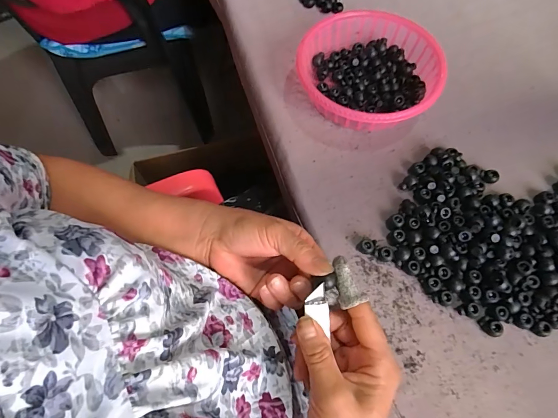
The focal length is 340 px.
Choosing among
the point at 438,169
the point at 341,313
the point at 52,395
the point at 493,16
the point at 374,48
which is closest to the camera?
the point at 52,395

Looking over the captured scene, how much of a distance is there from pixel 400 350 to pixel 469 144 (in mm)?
257

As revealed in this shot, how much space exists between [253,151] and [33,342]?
0.729 metres

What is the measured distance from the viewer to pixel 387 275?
1.143ft

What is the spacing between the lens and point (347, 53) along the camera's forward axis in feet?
1.497

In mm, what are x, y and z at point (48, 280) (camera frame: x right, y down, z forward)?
(-120, 37, 177)

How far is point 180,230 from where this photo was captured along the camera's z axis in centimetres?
31.3

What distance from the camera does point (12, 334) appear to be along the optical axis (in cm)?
15.6

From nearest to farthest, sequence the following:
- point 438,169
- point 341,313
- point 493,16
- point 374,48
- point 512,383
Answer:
point 341,313, point 512,383, point 438,169, point 374,48, point 493,16

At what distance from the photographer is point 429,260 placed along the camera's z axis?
1.132ft

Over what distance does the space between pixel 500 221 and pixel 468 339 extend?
0.123 m

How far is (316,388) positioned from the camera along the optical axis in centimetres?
23.9

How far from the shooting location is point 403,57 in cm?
44.3

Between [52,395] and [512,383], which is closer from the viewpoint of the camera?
[52,395]

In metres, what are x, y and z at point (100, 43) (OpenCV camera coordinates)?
(-0.398, -0.370, 0.762)

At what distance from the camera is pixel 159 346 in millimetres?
194

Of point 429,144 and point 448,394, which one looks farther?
point 429,144

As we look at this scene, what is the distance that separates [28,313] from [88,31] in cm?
73.1

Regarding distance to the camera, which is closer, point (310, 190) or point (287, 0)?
point (310, 190)

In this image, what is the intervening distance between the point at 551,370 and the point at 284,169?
1.065ft

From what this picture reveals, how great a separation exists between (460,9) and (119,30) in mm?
647

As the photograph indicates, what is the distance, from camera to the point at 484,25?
0.498 m

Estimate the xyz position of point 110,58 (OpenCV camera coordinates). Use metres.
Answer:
(-0.400, -0.356, 0.810)
